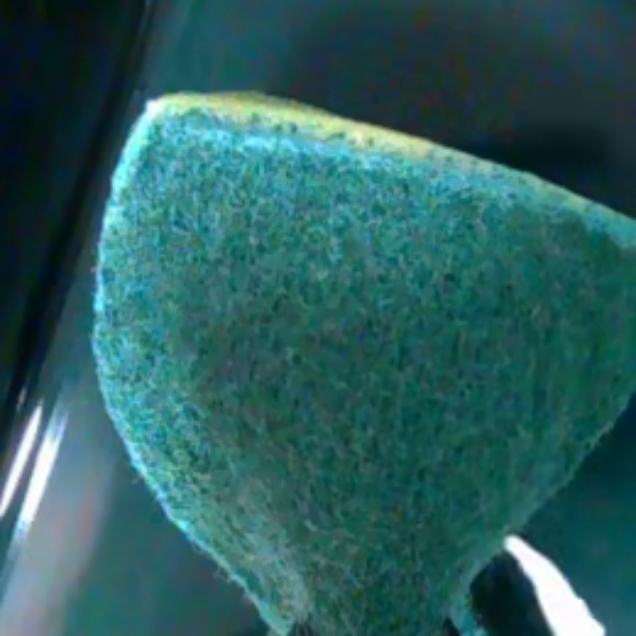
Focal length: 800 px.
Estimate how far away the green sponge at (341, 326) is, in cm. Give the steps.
Actual span ≈ 6.1 cm
Opposite edges: (127, 144), (544, 499)
Span in the image = √((544 − 127)² + (499 − 144)²) = 548 px
Distance from the camera = focal length × actual span ÷ span in the image = 800 × 6.1 ÷ 548 = 8.9 cm
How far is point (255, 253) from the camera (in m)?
0.085
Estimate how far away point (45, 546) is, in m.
0.129
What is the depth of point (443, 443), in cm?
8.5
